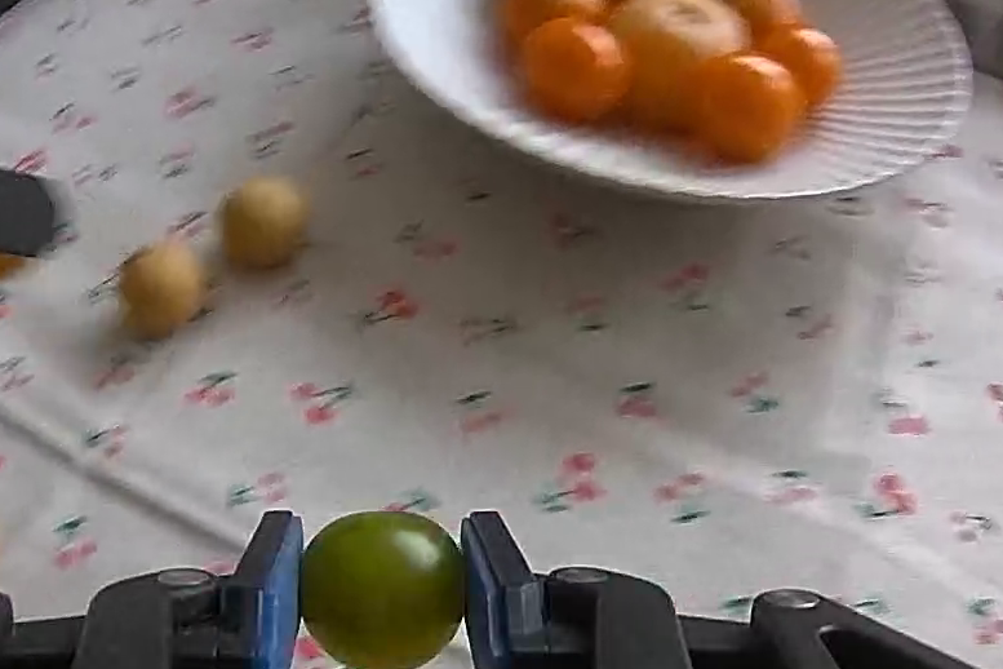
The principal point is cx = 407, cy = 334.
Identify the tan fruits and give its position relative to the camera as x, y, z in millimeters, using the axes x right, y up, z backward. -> (-62, 7, -269)
